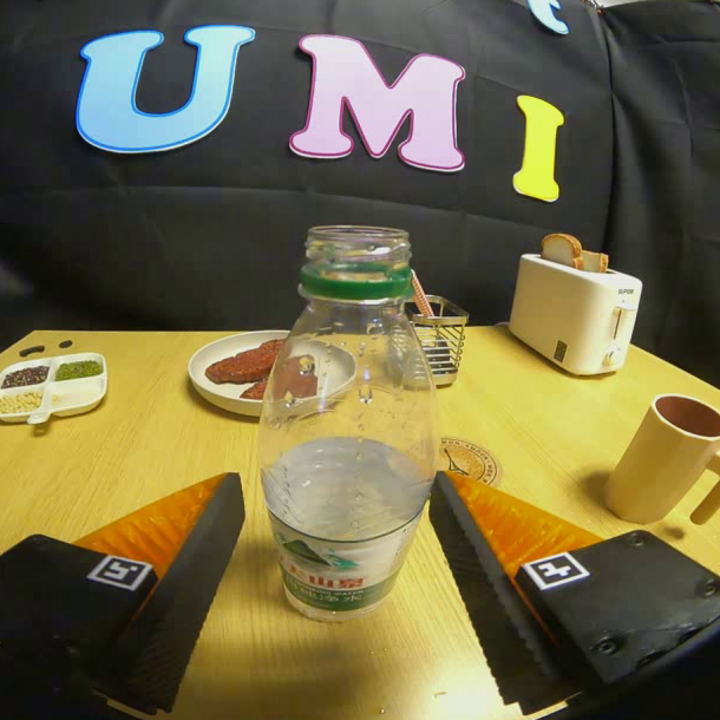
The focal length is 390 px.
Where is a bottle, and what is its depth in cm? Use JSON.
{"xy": [348, 400], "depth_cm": 9.8}
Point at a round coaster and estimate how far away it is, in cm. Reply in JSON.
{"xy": [469, 459], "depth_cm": 28.9}
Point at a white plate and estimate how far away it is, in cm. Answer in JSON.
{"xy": [222, 394], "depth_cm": 34.9}
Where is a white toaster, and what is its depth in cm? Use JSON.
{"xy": [574, 315], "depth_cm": 45.8}
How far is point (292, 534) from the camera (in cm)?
10.6
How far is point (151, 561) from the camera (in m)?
0.076
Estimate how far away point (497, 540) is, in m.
0.088
